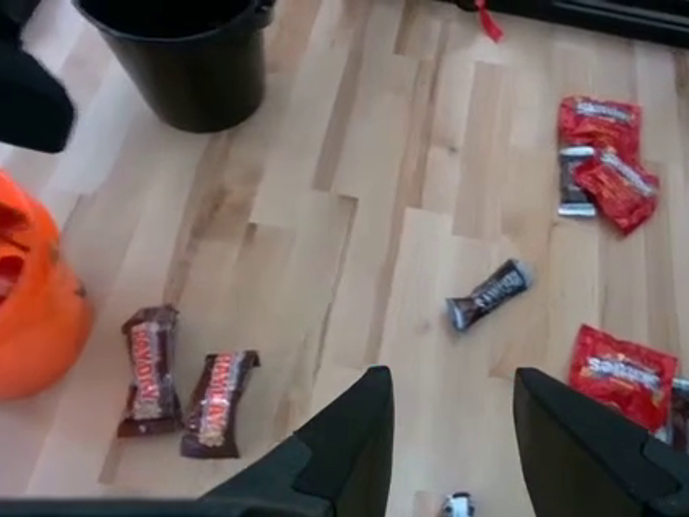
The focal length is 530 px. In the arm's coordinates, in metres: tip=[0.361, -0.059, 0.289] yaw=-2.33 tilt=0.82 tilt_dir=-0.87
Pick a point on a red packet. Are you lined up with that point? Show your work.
Red packet: at (621, 373)
Going straight down, the gripper lands at: (375, 512)
Offset right in the image ≈ 0.190 m
Offset up in the image ≈ 0.100 m
Image right, in the arm's axes = (cos(yaw), sin(yaw)) = (cos(-2.33), sin(-2.33)) = (-0.688, -0.725)
Image up, in the arm's axes = (-sin(yaw), cos(yaw)) = (0.725, -0.688)
Move = offset right × image right + offset up × image up = 0.190 × (-0.688, -0.725) + 0.100 × (0.725, -0.688) = (-0.058, -0.207) m
Goal = tip + move = (0.361, -0.059) + (-0.058, -0.207) = (0.303, -0.266) m
Distance to move = √((-0.058)² + (-0.207)²) = 0.215 m
Lined up (within 0.02 m)? 0.215 ≥ 0.02, so no
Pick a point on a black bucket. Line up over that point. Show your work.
Black bucket: at (184, 43)
Going straight down, the gripper lands at: (375, 512)
Offset right in the image ≈ -0.153 m
Offset up in the image ≈ 0.305 m
Image right, in the arm's axes = (cos(yaw), sin(yaw)) = (cos(-2.33), sin(-2.33)) = (-0.688, -0.725)
Image up, in the arm's axes = (-sin(yaw), cos(yaw)) = (0.725, -0.688)
Move = offset right × image right + offset up × image up = -0.153 × (-0.688, -0.725) + 0.305 × (0.725, -0.688) = (0.326, -0.099) m
Goal = tip + move = (0.361, -0.059) + (0.326, -0.099) = (0.687, -0.158) m
Distance to move = √(0.326² + (-0.099)²) = 0.341 m
Lined up already (within 0.02 m)? 0.341 ≥ 0.02, so no
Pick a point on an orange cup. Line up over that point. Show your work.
Orange cup: at (7, 363)
Going straight down, the gripper lands at: (375, 512)
Offset right in the image ≈ -0.227 m
Offset up in the image ≈ 0.075 m
Image right, in the arm's axes = (cos(yaw), sin(yaw)) = (cos(-2.33), sin(-2.33)) = (-0.688, -0.725)
Image up, in the arm's axes = (-sin(yaw), cos(yaw)) = (0.725, -0.688)
Move = offset right × image right + offset up × image up = -0.227 × (-0.688, -0.725) + 0.075 × (0.725, -0.688) = (0.211, 0.113) m
Goal = tip + move = (0.361, -0.059) + (0.211, 0.113) = (0.572, 0.054) m
Distance to move = √(0.211² + 0.113²) = 0.239 m
Lined up already (within 0.02 m)? 0.239 ≥ 0.02, so no
